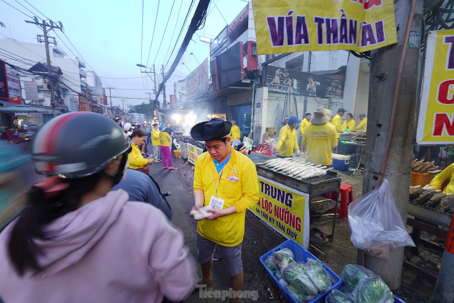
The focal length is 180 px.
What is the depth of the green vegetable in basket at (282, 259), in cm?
263.9
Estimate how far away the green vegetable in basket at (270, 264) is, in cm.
267.4
